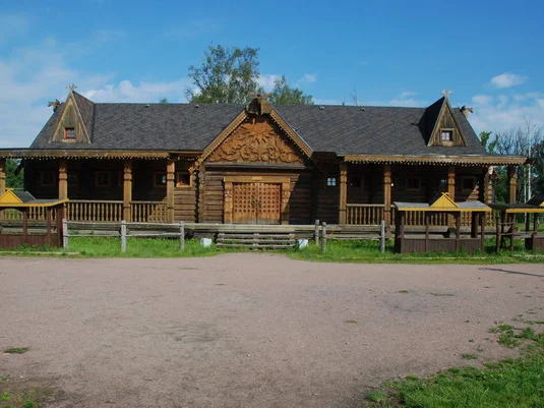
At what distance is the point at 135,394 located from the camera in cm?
559

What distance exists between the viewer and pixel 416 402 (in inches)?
211

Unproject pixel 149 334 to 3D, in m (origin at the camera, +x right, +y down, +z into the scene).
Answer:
(-1.89, 2.01, 7.92)

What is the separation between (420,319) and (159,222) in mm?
17098

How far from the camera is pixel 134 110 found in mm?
29820

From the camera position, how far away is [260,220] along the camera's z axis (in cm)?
2508

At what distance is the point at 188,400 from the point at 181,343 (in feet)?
6.70

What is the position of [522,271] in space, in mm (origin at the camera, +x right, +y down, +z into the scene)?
(7646, 2051, 15641)

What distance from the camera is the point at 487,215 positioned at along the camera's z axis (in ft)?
81.3

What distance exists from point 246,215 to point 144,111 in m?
9.79

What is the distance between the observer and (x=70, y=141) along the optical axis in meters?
26.2

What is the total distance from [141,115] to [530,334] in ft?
82.6

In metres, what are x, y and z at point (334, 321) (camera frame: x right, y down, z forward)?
(1.09, 2.05, 8.97)

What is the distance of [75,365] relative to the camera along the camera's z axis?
640 cm

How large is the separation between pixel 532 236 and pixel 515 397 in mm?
17025

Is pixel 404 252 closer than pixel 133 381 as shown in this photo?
No

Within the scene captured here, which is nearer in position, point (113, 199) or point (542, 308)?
point (542, 308)

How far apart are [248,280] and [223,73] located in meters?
43.1

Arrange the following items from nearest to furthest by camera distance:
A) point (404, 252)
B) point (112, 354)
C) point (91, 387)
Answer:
point (91, 387) < point (112, 354) < point (404, 252)

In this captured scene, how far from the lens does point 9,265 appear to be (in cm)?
1544

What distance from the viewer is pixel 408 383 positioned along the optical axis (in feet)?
19.6

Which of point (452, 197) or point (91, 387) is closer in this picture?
point (91, 387)

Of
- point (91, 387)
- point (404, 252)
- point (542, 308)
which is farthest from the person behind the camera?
point (404, 252)
